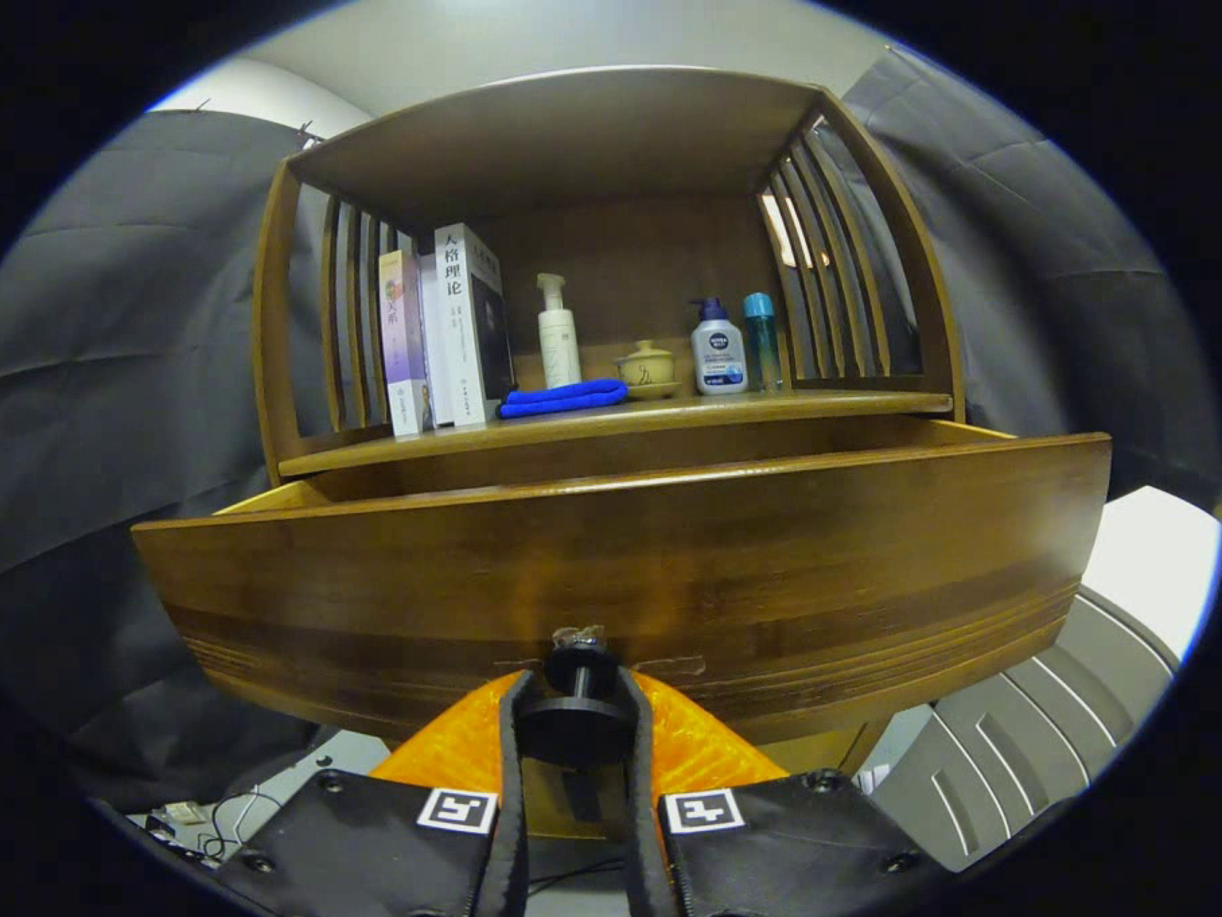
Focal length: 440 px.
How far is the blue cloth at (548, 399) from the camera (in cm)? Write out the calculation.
Real span ≈ 13.7 cm
Edges: (501, 405), (626, 390)
Span in the image = √((626 − 501)² + (405 − 390)²) = 126 px
Distance from the camera = focal length × real span ÷ span in the image = 440 × 13.7 ÷ 126 = 47.8 cm
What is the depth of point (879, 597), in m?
0.130
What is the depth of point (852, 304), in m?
0.348
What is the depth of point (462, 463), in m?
0.360
